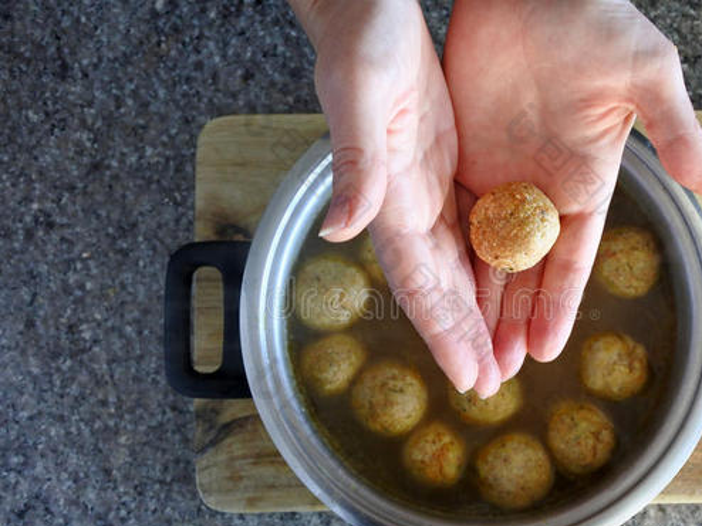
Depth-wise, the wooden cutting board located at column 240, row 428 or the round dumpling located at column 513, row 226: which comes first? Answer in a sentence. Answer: Of the wooden cutting board located at column 240, row 428 and the round dumpling located at column 513, row 226, the lower depth value goes to the round dumpling.
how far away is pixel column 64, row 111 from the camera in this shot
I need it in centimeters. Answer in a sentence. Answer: In camera coordinates, pixel column 64, row 111 has a depth of 77.3 cm.
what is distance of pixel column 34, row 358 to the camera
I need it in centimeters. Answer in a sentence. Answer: From where the picture was taken, pixel column 34, row 358 is about 75.7 cm away.
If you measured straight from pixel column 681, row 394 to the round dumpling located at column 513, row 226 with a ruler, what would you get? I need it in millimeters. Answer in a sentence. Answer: The direct distance between pixel column 681, row 394 and the round dumpling located at column 513, row 226 works out to 118 mm.
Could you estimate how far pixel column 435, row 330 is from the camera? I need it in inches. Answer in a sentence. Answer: From the viewpoint of this photo, pixel column 435, row 330 is 22.6 in away.
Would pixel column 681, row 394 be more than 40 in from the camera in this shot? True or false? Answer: false
